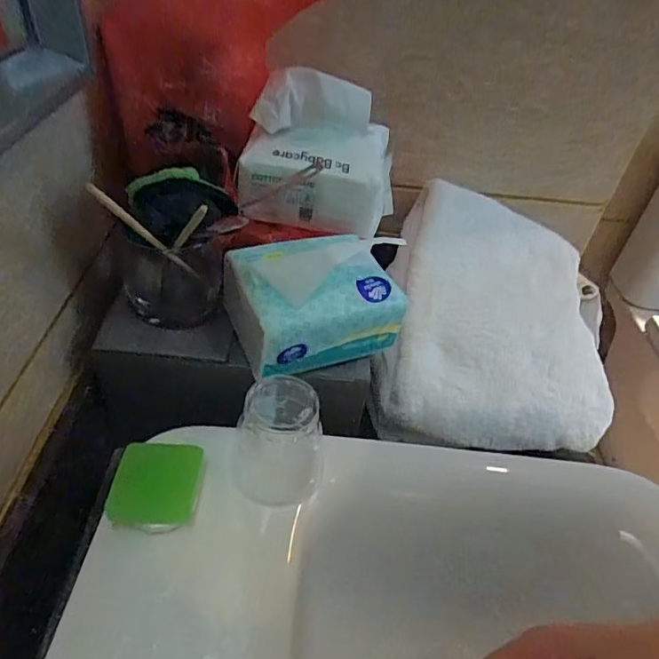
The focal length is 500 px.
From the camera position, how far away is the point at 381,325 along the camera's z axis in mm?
399

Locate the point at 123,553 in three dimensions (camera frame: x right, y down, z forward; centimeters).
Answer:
(-13.3, 14.5, 32.3)

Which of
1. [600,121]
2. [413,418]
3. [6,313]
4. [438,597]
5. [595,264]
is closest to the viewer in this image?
[6,313]

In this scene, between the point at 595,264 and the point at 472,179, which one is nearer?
the point at 472,179

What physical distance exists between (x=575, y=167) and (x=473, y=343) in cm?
25.8

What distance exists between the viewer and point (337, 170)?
0.42 metres

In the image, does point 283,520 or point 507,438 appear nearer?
point 283,520

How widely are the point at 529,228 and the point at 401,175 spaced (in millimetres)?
159

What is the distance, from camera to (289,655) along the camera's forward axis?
1.017ft

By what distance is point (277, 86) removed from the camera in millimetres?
401

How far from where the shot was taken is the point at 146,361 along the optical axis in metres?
0.40

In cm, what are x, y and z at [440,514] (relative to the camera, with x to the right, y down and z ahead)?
(9.0, 15.1, 40.8)

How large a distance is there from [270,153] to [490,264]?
0.865ft

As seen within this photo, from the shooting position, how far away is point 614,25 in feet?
1.55

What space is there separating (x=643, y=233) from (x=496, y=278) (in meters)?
0.94

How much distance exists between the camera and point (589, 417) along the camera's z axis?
0.49 metres

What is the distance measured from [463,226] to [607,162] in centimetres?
18.5

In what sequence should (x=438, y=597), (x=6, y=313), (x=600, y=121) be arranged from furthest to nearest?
(x=600, y=121) → (x=438, y=597) → (x=6, y=313)

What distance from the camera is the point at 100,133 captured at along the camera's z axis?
41.5 centimetres

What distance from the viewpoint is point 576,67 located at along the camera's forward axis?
0.48 meters

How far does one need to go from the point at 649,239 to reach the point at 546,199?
0.84 meters

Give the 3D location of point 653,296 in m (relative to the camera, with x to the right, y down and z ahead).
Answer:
(0.864, -0.089, 1.336)
